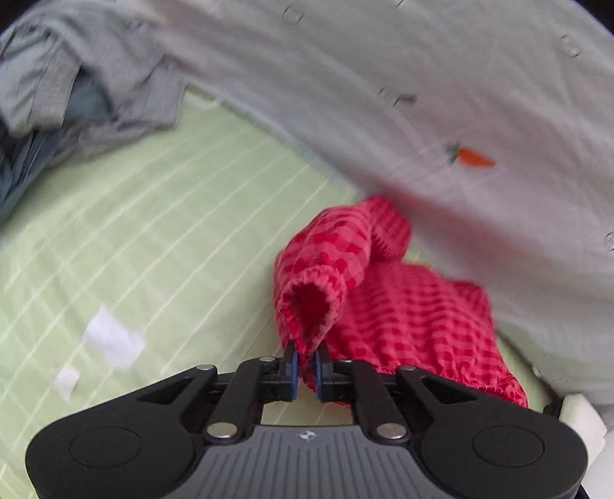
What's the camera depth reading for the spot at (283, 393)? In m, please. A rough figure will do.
0.10 metres
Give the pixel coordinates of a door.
I can't answer that: there isn't a door in the photo.
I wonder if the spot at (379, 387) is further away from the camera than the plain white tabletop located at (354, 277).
This photo doesn't show any plain white tabletop.
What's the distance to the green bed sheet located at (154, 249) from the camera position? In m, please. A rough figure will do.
0.26 metres
